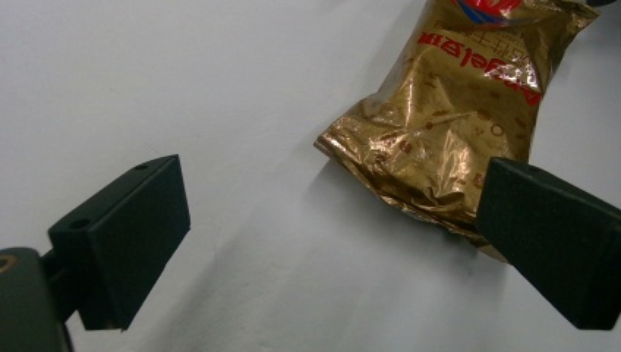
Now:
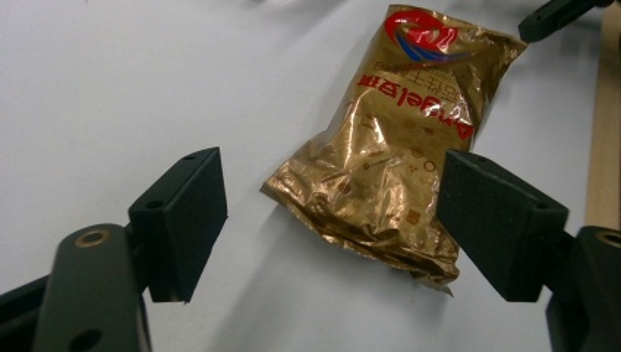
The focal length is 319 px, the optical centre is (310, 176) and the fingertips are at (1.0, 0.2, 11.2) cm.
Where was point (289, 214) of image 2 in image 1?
[344, 171]
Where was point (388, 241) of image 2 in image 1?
[451, 205]
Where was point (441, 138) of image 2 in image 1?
[508, 103]
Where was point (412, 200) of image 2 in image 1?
[478, 163]
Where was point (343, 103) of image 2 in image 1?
[401, 60]
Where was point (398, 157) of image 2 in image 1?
[463, 119]
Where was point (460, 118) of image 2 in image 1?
[527, 83]
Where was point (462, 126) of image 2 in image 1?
[529, 93]
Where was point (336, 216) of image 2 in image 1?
[395, 176]
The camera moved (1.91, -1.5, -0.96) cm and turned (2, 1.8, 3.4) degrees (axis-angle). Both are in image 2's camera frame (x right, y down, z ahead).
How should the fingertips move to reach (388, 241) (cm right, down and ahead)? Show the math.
Match in image 1: (451, 205)
Lens distortion: small
With the camera's turn undone = (451, 205) rotated by (-2, -1.8, -3.4) degrees = (441, 208)
Disparity in x = 441 - 388 = 53 px
Pixels from centre = 441 - 310 = 131 px
Depth = (focal length × move right - pixels from centre × move ahead) / disparity = (319 × 1.91 - 131 × (-0.96)) / 53 = (609.29 - (-125.76)) / 53 = 735.05 / 53 = 13.9 cm
Right of the camera = (x - centre x) × depth / focal length = (388 - 310) × 13.9 / 319 = 3.4 cm
Down from the camera = (y - centre y) × depth / focal length = (241 - 176) × 13.9 / 319 = 2.8 cm
From the fingertips = (right, down, depth) - fingertips = (3.4, 2.8, 13.9) - (1.0, 0.2, 11.2) = (2.4, 2.6, 2.7) cm
Is that point where the fingertips would close? no
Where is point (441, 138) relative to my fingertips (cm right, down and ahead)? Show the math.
Match in image 1: (508, 103)
Lens distortion: small
With the camera's turn undone = (508, 103) rotated by (-2, -1.8, -3.4) degrees = (489, 105)
Disparity in x = 489 - 441 = 48 px
Pixels from centre = 489 - 310 = 179 px
Depth = (focal length × move right - pixels from centre × move ahead) / disparity = (319 × 1.91 - 179 × (-0.96)) / 48 = (609.29 - (-171.84)) / 48 = 781.13 / 48 = 16.3 cm
Right of the camera = (x - centre x) × depth / focal length = (441 - 310) × 16.3 / 319 = 6.7 cm
Down from the camera = (y - centre y) × depth / focal length = (138 - 176) × 16.3 / 319 = -1.9 cm
From the fingertips = (right, down, depth) - fingertips = (6.7, -1.9, 16.3) - (1.0, 0.2, 11.2) = (5.7, -2.1, 5.1) cm
Is that point where the fingertips would close? no
